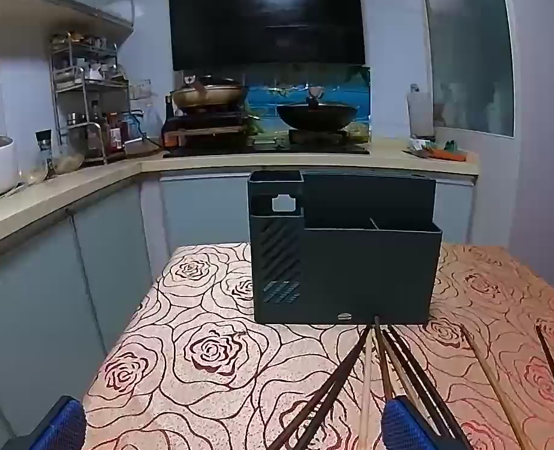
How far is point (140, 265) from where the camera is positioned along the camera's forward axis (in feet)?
4.12

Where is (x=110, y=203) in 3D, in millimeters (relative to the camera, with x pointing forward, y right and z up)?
(1038, -497, 80)

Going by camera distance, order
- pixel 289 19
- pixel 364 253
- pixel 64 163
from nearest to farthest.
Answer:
pixel 364 253
pixel 64 163
pixel 289 19

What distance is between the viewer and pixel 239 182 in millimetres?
1247

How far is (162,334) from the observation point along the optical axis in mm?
392

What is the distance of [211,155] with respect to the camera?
1263mm

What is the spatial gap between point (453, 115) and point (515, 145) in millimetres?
530

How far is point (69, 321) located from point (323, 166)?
90.2cm

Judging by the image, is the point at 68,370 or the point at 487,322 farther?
the point at 68,370

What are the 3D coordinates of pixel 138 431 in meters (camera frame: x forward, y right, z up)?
(0.245, -0.109, -0.162)

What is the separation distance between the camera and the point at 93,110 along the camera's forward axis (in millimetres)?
1380

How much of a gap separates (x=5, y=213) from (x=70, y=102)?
89.4 centimetres

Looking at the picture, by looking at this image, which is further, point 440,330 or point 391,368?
point 440,330

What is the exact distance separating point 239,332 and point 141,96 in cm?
162.7

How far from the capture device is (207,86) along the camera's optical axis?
1.33m

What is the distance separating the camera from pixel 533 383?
288 millimetres

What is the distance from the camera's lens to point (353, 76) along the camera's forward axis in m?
1.64

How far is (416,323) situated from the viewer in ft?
1.34

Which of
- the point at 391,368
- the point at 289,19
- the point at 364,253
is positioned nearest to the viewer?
the point at 391,368

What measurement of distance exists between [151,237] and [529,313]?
122.3 cm

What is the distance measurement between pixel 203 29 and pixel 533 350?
1.66 meters

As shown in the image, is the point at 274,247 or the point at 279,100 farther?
the point at 279,100

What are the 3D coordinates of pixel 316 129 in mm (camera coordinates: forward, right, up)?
(1408, 159, 376)
